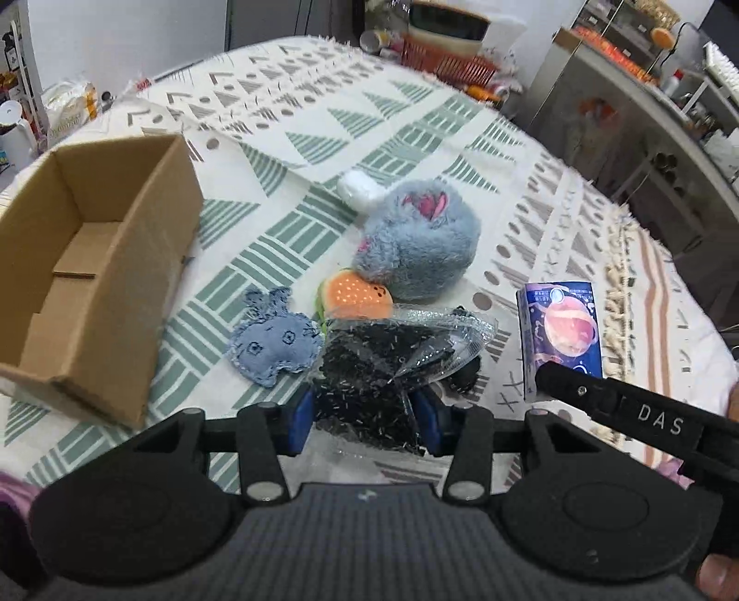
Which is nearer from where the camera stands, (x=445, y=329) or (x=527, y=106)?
(x=445, y=329)

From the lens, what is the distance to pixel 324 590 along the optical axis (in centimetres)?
3.7

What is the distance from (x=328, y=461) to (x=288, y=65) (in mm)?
585

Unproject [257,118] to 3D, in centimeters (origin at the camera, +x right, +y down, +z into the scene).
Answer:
(-14.1, -24.8, 38.7)

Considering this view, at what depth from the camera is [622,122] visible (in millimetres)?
584

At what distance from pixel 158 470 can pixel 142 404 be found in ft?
0.526

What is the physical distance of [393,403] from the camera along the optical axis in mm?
135

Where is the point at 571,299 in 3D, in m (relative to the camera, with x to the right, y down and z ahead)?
(0.129, -0.005, 0.189)

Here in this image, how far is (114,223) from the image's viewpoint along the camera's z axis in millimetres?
265

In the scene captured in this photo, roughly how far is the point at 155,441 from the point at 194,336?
17.1cm

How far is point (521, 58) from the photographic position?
0.737 metres

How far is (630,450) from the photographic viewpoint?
0.773 ft

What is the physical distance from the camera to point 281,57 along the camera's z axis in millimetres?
482

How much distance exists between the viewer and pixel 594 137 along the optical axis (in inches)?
25.70

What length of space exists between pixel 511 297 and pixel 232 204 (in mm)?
286

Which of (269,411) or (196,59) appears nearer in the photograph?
(269,411)

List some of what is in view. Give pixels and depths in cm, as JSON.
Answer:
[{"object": "black bead bag", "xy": [383, 364], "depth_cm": 14.2}]

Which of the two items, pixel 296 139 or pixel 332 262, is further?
pixel 296 139
